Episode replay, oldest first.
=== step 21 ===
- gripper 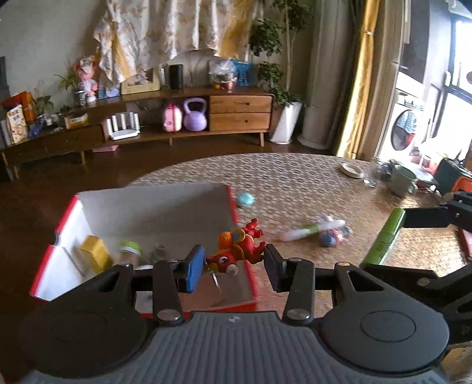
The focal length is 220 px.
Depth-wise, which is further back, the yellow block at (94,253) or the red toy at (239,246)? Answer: yellow block
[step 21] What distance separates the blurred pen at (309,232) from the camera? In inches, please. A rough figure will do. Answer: 16
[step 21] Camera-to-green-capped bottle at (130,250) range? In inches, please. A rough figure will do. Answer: 12
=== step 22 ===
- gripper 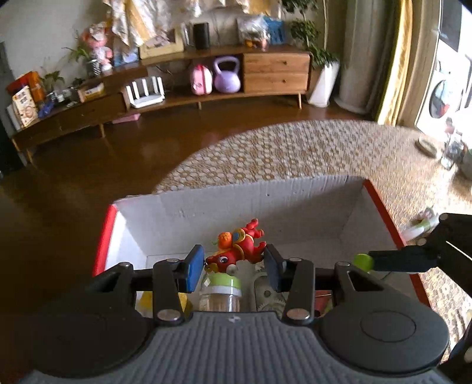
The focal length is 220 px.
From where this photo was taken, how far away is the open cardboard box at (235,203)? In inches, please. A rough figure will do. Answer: 9
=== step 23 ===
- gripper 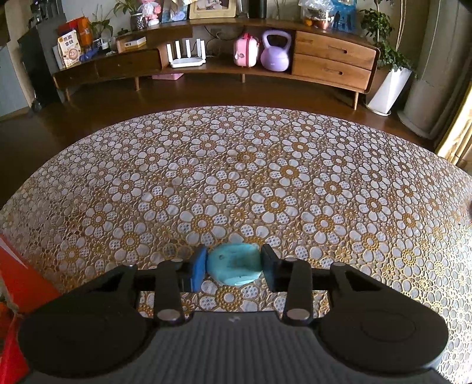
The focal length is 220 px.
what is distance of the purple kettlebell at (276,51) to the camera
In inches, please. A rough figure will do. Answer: 42
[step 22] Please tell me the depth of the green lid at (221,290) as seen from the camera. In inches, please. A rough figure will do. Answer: 8
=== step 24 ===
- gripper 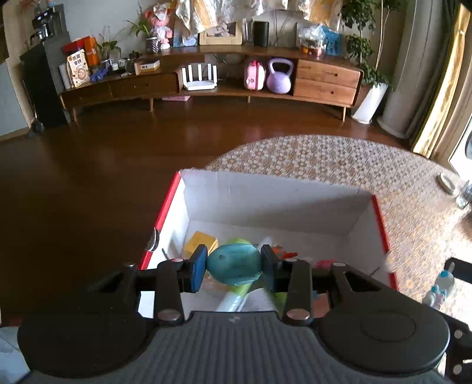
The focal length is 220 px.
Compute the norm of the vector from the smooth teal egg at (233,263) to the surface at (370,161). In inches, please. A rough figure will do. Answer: 20
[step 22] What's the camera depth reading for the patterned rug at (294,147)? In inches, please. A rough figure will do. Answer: 17
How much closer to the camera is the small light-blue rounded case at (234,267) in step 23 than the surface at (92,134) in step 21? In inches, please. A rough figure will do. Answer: 50
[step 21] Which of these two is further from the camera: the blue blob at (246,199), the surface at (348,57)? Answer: surface at (348,57)
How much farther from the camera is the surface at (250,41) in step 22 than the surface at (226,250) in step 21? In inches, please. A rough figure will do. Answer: 45
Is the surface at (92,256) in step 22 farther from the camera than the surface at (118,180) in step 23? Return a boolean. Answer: True
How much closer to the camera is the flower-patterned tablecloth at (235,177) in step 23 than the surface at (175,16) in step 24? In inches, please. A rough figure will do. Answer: 39
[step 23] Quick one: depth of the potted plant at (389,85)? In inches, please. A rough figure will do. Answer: 40
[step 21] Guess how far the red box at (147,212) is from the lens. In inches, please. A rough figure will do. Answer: 14
